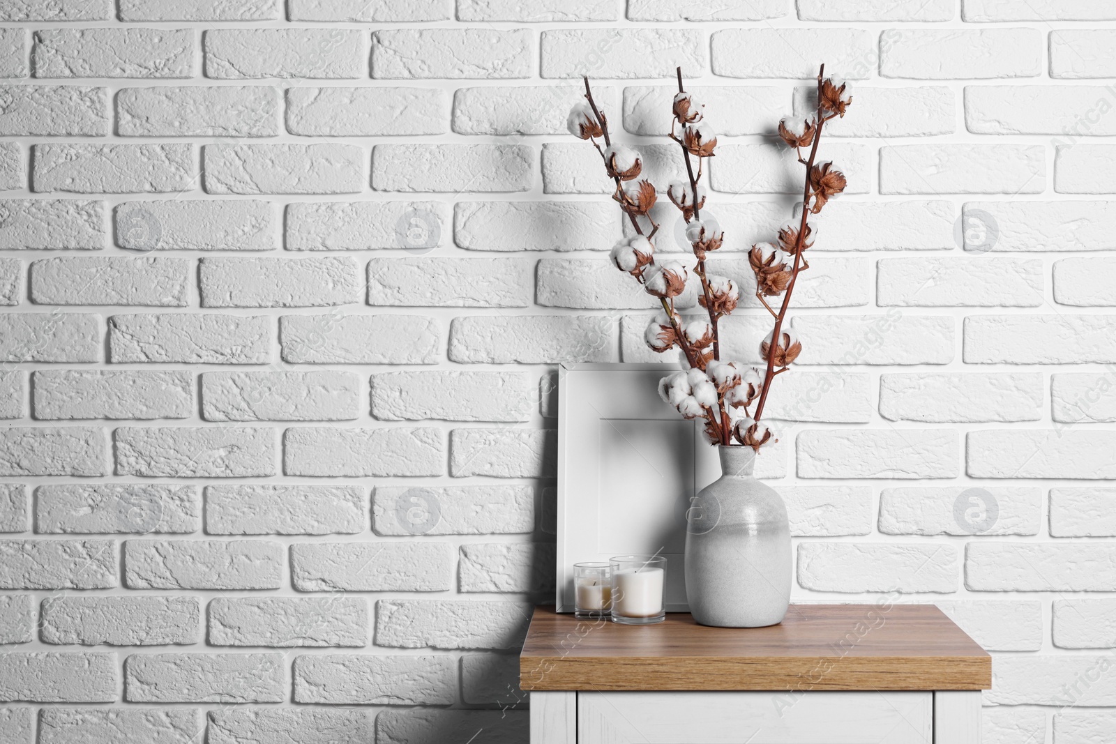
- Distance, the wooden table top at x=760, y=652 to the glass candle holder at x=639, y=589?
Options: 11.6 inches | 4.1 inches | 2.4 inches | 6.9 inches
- 6.9 inches
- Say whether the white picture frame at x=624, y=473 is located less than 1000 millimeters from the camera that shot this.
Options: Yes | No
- No
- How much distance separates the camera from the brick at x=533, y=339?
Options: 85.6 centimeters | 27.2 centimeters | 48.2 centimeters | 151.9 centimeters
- 151.9 centimeters
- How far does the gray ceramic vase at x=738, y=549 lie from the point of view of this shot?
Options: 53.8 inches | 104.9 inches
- 53.8 inches
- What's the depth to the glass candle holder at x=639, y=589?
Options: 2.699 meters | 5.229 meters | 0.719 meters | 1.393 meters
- 1.393 meters
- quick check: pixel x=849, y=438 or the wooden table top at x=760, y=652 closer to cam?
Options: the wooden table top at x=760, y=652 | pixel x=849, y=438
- the wooden table top at x=760, y=652
